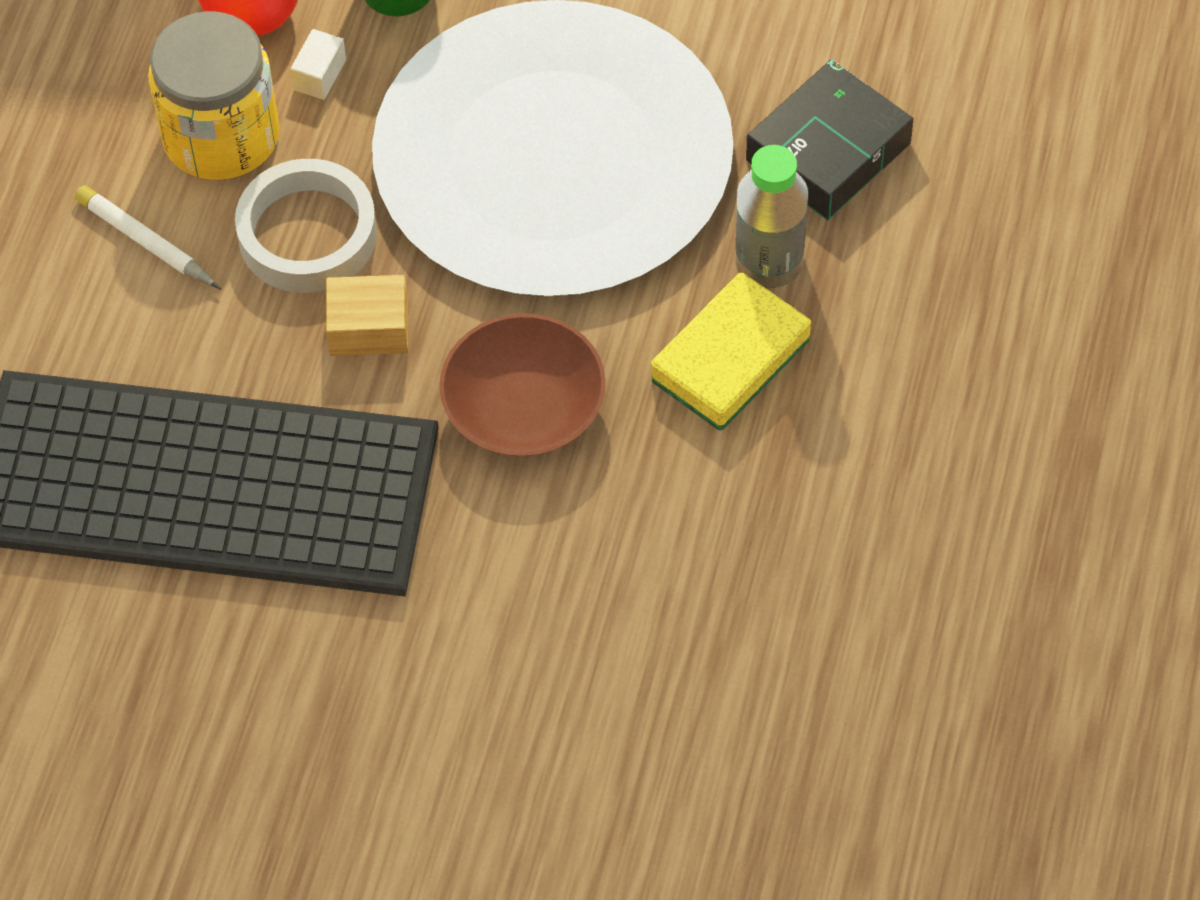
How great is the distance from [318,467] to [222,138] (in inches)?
10.11

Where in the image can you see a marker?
[142,235]

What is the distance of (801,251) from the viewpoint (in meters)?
2.294

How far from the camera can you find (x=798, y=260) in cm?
229.8

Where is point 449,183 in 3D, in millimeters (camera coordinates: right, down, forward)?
(-106, -188, 2354)

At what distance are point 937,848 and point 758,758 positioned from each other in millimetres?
128

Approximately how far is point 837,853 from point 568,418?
1.180 feet

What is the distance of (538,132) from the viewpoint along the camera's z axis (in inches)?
93.55

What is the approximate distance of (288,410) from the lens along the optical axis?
2251 millimetres

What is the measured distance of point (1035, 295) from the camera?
2.305 m

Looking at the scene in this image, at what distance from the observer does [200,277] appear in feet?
7.589

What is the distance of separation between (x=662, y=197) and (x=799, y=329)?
15.3 centimetres

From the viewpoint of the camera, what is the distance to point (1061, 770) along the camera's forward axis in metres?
2.124

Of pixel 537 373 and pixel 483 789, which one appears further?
pixel 537 373

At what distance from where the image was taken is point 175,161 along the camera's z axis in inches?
92.90

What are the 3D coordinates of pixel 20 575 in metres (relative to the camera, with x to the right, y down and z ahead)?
(-0.384, 0.083, 2.207)

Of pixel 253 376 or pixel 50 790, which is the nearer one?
pixel 50 790
